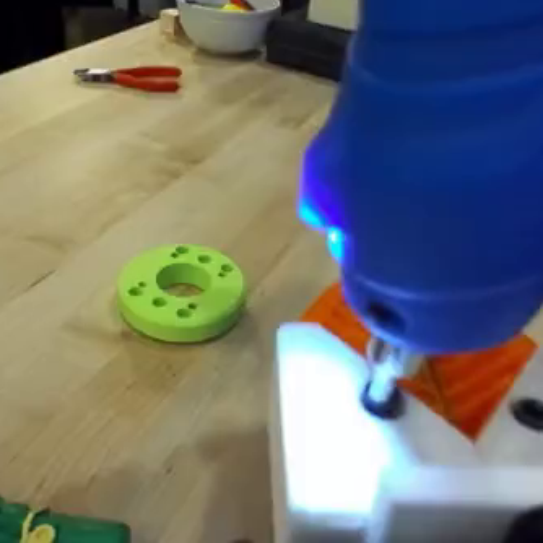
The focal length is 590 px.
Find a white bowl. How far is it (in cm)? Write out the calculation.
Position in the image: (226, 31)
Edge pixels: (181, 18), (270, 18)
Span in pixels = 270 - 181 = 89 px
Actual span ≈ 12.5 cm
Depth = focal length × actual span / span in pixels = 590 × 12.5 / 89 = 82.9 cm
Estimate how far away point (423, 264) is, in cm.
10.6
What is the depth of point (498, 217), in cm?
9.5
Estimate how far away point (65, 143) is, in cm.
60.4
